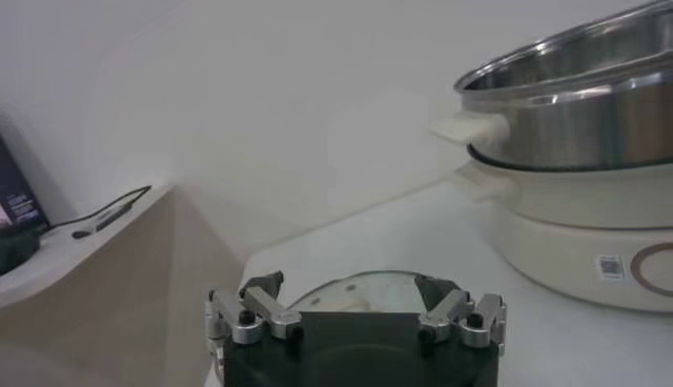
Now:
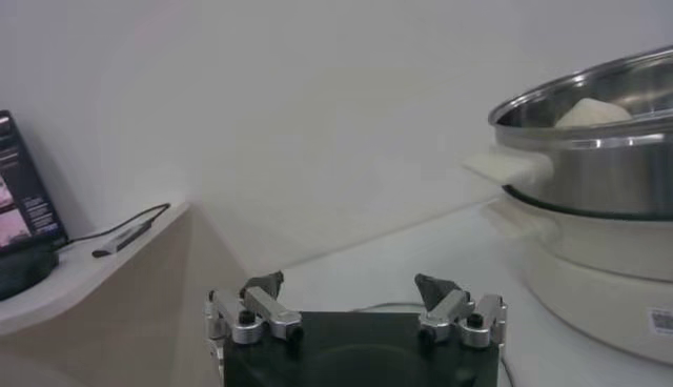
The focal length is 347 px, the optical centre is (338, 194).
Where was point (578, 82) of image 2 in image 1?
[541, 50]
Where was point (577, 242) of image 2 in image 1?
[535, 198]
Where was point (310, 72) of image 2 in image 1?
[285, 49]
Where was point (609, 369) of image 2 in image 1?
[565, 315]
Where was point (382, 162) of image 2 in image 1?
[360, 138]
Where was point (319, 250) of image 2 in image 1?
[302, 228]
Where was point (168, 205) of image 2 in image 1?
[150, 187]
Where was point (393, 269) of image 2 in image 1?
[373, 241]
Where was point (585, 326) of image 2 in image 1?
[545, 279]
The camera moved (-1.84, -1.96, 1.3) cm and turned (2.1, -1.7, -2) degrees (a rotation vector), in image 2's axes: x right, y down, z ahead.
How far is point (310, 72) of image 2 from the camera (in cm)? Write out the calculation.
In image 1: (285, 49)
Lens distortion: small
With the camera's turn undone = (285, 49) rotated by (-2.1, 1.7, 2) degrees = (301, 63)
Shift in x = 301 - 310 = -9 px, too small to triangulate
Depth ≈ 60.9 cm
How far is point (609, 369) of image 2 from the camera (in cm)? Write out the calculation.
In image 1: (565, 315)
Lens distortion: small
With the camera's turn undone = (565, 315) rotated by (-2.1, 1.7, 2) degrees = (579, 340)
Shift in x = 579 - 609 = -30 px
Pixels from centre = 579 - 338 = 241 px
Depth = (focal length · move right - pixels from centre · move ahead) / shift = (347 · (-1.84) - 241 · 1.3) / (-30) = (-638.48 - 313.3) / (-30) = -951.78 / (-30) = 31.7 cm
